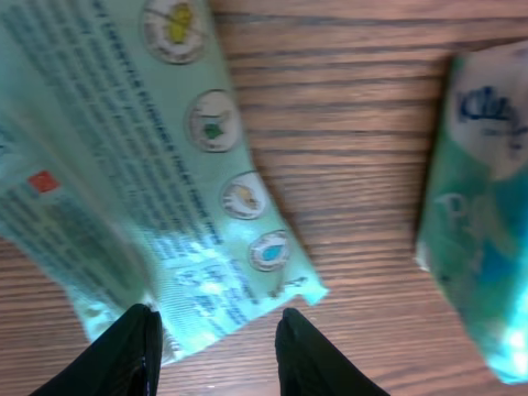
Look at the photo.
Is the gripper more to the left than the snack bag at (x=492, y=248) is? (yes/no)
Yes.
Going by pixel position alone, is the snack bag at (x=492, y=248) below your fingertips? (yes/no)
No.
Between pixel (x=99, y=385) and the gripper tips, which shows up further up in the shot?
The gripper tips.
